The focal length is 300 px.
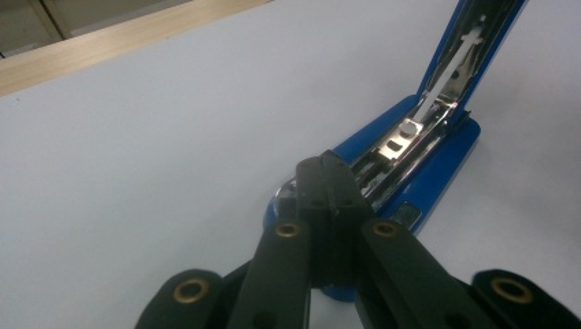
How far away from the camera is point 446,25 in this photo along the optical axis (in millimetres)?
274

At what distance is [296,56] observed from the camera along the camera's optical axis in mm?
233

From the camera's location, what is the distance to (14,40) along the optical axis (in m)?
0.99

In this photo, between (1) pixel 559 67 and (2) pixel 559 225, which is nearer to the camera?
(2) pixel 559 225

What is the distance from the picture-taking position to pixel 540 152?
173 millimetres

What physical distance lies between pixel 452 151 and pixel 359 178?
0.264 ft

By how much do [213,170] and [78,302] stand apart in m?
0.08

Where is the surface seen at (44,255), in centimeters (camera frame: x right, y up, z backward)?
(-10.6, -3.9, -12.7)

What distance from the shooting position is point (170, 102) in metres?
0.19

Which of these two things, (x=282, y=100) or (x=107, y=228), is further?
(x=282, y=100)

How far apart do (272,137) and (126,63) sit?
134 millimetres

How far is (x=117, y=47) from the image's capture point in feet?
0.91

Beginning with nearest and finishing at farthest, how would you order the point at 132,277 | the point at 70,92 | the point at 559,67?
the point at 132,277
the point at 70,92
the point at 559,67

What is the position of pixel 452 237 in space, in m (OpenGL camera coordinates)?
(0.075, -0.034, -0.137)

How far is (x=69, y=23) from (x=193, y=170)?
1307 millimetres

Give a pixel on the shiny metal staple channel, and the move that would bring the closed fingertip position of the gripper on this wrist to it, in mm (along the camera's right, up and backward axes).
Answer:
[403, 137], offset (43, 20, -24)

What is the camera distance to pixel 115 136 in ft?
0.57

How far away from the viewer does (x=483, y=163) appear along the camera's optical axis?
16.6cm
